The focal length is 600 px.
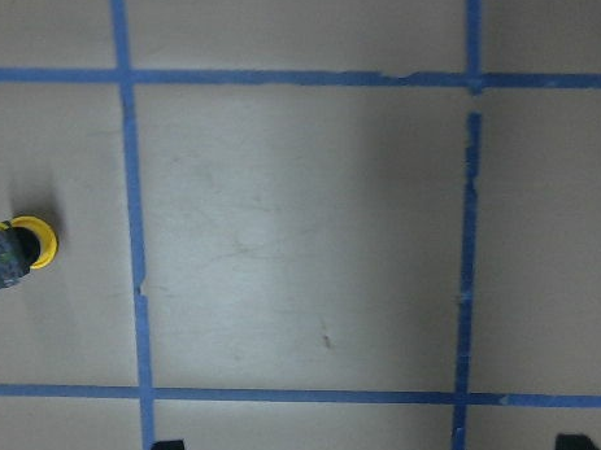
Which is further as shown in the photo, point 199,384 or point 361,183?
point 199,384

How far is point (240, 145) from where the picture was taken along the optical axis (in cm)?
42.6

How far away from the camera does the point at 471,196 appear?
1.406ft

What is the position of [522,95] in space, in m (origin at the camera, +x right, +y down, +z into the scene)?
(0.153, -0.090, 0.413)

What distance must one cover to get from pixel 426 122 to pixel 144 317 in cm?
25.1

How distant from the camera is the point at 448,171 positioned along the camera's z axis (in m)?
0.42

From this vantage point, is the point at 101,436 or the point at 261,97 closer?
the point at 261,97

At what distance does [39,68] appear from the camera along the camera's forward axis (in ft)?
1.38

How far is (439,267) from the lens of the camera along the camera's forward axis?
1.443 ft

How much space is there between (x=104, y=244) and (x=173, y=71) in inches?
5.28

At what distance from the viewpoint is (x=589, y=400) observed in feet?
1.50

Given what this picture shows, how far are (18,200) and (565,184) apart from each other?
15.39 inches

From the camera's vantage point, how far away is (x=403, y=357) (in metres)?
0.45

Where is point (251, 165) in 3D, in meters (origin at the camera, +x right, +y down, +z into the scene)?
(-0.035, -0.042, 0.428)

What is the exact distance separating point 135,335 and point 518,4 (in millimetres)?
360

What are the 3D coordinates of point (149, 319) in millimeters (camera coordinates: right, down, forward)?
(-113, 71, 454)

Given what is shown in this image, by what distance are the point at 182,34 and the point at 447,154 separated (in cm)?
20.0

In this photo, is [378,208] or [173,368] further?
[173,368]

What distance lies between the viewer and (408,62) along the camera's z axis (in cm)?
41.1

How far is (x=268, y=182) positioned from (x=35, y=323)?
206 millimetres

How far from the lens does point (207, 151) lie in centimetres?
42.7
